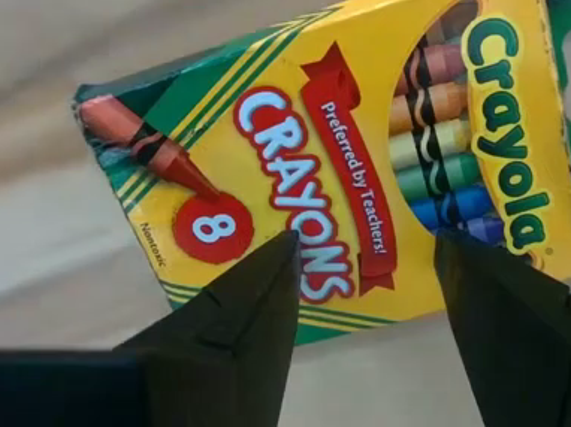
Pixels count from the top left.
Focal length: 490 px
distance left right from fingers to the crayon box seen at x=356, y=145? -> From here, 5 mm left.
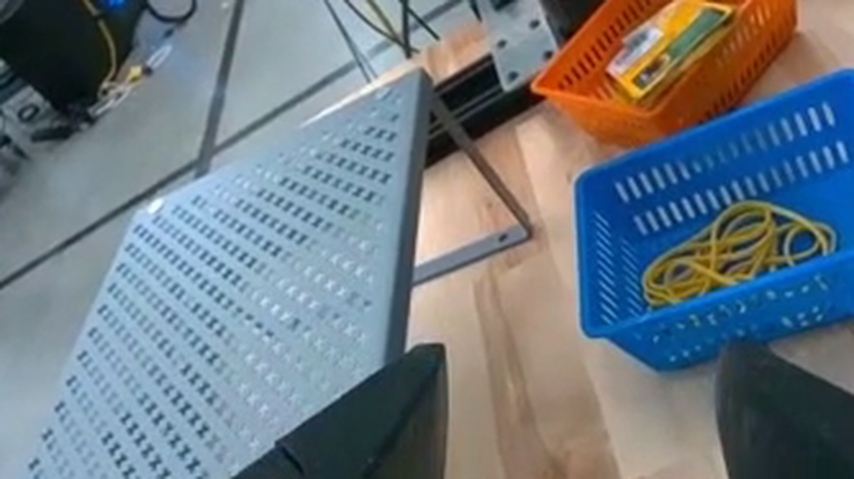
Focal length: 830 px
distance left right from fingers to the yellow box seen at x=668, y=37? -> From here, 85 mm right.
